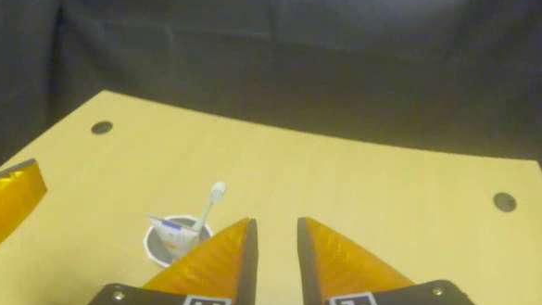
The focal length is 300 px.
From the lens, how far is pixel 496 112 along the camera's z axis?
510mm

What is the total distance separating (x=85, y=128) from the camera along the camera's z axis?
0.621 m

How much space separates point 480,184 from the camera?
1.543ft

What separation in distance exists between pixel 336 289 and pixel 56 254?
46.9 centimetres

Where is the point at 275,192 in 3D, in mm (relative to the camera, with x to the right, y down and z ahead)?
(8, 78, 508)

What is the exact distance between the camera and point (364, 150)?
1.916 ft

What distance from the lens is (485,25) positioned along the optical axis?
0.415 m

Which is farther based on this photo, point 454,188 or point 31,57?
point 31,57

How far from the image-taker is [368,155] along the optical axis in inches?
22.60

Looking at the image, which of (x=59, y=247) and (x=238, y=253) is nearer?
(x=238, y=253)

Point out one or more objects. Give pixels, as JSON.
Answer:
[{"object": "cup", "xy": [174, 242]}]

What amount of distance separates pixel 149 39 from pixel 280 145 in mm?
466

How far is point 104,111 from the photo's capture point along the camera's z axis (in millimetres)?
682

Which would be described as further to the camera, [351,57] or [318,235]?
[351,57]

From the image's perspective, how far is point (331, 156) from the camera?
577 mm

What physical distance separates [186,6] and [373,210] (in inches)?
25.16

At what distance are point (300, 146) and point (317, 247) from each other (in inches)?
18.98

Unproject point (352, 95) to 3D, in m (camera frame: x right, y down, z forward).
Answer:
(0.175, -0.133, 0.608)
